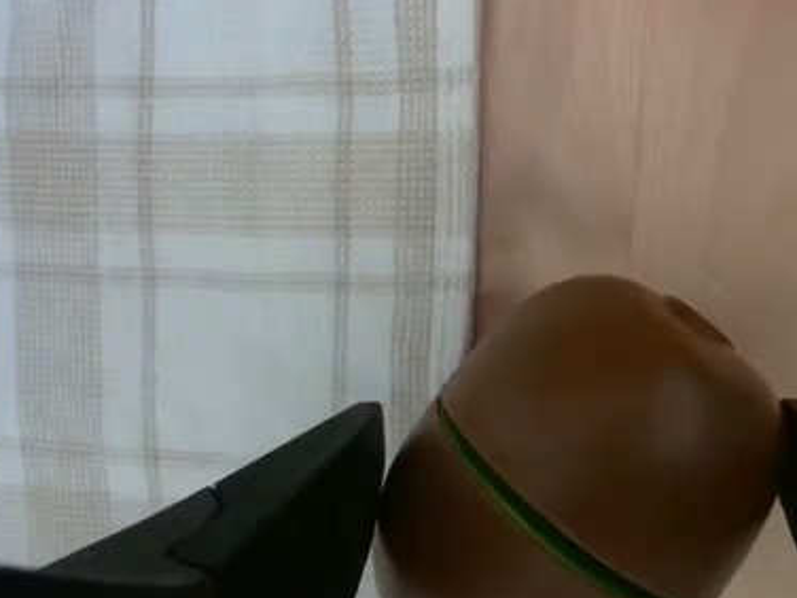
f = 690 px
Tell me the distance from the viewpoint to the brown fruit at (581,484). From the viewpoint of this photo, the brown fruit at (581,484) is 8.2cm away.
